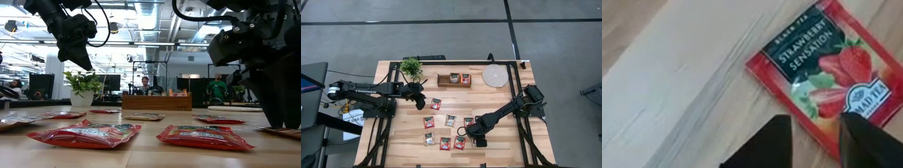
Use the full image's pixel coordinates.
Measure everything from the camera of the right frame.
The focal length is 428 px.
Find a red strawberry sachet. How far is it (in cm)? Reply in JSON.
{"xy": [832, 73], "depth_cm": 23.1}
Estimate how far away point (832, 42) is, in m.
0.235
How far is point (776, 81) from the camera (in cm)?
22.4
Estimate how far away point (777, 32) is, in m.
0.235
